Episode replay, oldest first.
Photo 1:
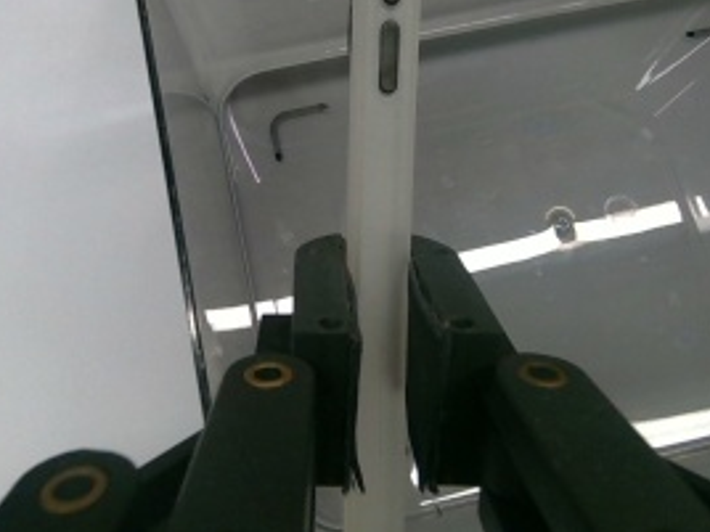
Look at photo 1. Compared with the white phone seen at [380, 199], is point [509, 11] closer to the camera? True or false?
false

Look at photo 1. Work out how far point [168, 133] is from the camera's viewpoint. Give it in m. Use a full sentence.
Point [168, 133] lies at roughly 0.109 meters from the camera.

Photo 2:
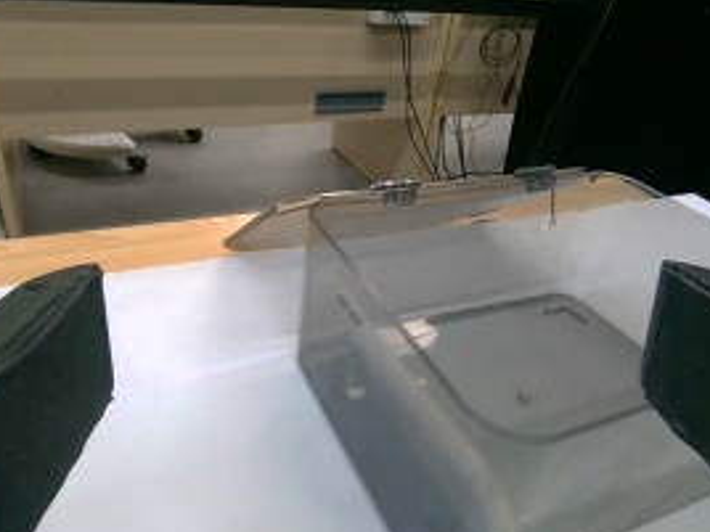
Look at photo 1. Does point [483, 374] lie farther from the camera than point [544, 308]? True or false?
false

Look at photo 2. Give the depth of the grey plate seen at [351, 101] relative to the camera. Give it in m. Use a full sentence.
The grey plate seen at [351, 101] sits 1.567 meters from the camera.

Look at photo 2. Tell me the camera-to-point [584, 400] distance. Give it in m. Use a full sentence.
Relative to the camera, point [584, 400] sits at a depth of 0.344 meters.

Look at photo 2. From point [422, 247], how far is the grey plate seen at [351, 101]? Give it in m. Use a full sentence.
Measured in 3D, the distance from point [422, 247] to the grey plate seen at [351, 101] is 1.286 meters.

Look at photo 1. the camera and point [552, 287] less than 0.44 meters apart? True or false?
true

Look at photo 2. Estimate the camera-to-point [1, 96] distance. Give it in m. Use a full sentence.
Along the camera's viewing axis, point [1, 96] is 1.175 meters out.

